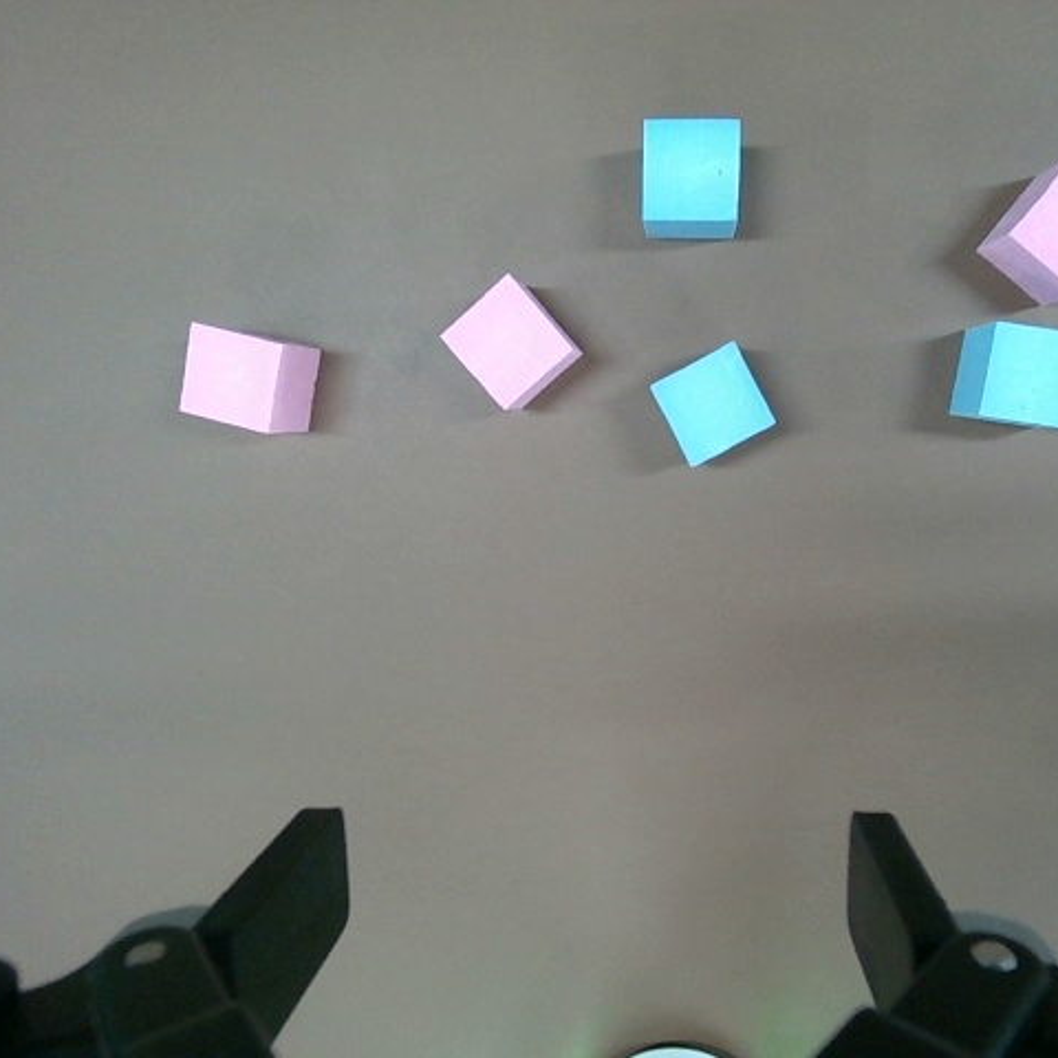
Which side of centre, right or left, is the only one the light blue foam cube at (715,406) is present in?
Right
With x increasing rightward in the image, would sorting the list [the purple block at (243,380), the light blue foam cube at (715,406)] by descending x leave it unchanged?
No
If the photo were read like a map with north at the top, which of the light blue foam cube at (715,406) or the blue block at (691,153) would be further north?
The blue block
